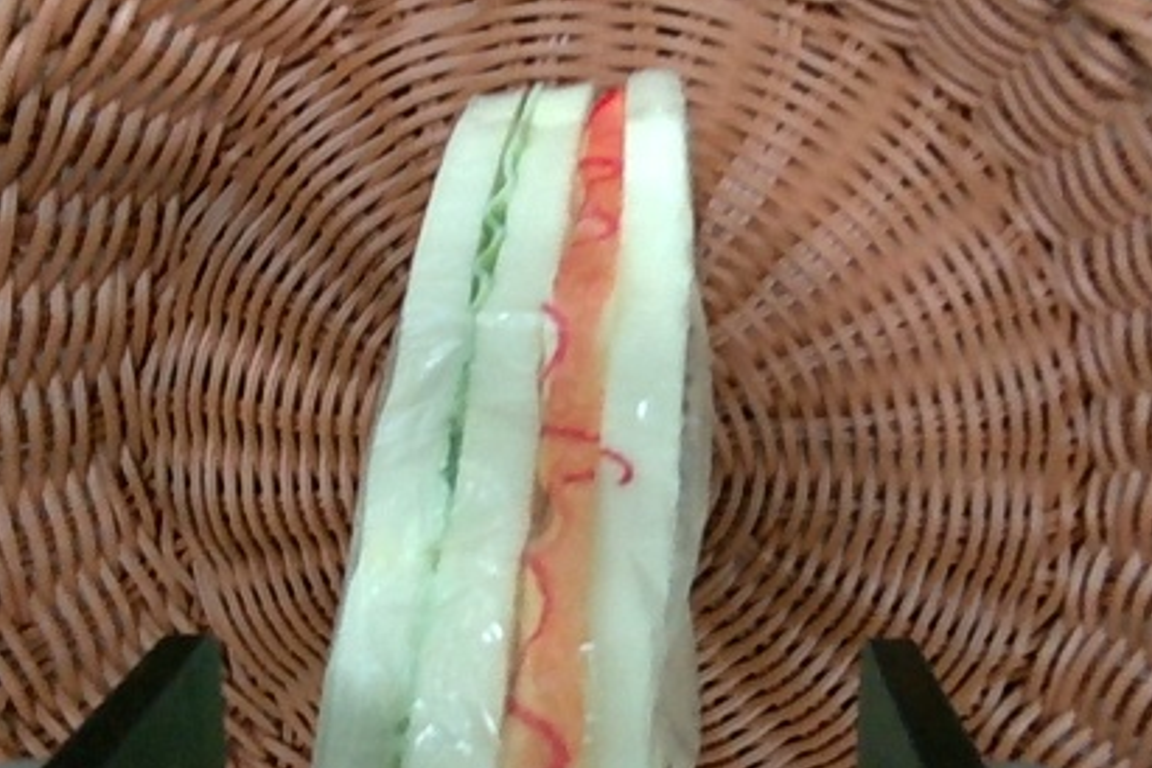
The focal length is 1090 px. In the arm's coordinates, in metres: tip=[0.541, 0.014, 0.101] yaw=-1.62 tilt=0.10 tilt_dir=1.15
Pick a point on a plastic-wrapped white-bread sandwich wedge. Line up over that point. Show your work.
Plastic-wrapped white-bread sandwich wedge: at (528, 542)
Going straight down, the gripper lands at: (549, 654)
Error right in the image ≈ -0.002 m
Error up in the image ≈ 0.019 m
Image right, in the arm's axes = (cos(yaw), sin(yaw)) = (cos(-1.62), sin(-1.62)) = (-0.049, -0.999)
Image up, in the arm's axes = (-sin(yaw), cos(yaw)) = (0.999, -0.049)
Move = error right × image right + error up × image up = -0.002 × (-0.049, -0.999) + 0.019 × (0.999, -0.049) = (0.019, 0.001) m
Goal = tip + move = (0.541, 0.014) + (0.019, 0.001) = (0.560, 0.015) m
Length of the move = √(0.019² + 0.001²) = 0.019 m
Lined up to begin with (within 0.02 m)? 0.019 < 0.02, so yes
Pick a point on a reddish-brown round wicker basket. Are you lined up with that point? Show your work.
Reddish-brown round wicker basket: at (1074, 320)
Going straight down, the gripper lands at: (549, 654)
Error right in the image ≈ 0.103 m
Error up in the image ≈ 0.037 m
Image right, in the arm's axes = (cos(yaw), sin(yaw)) = (cos(-1.62), sin(-1.62)) = (-0.049, -0.999)
Image up, in the arm's axes = (-sin(yaw), cos(yaw)) = (0.999, -0.049)
Move = error right × image right + error up × image up = 0.103 × (-0.049, -0.999) + 0.037 × (0.999, -0.049) = (0.032, -0.105) m
Goal = tip + move = (0.541, 0.014) + (0.032, -0.105) = (0.573, -0.091) m
Length of the move = √(0.032² + (-0.105)²) = 0.110 m
Lined up (within 0.02 m)? 0.110 ≥ 0.02, so no
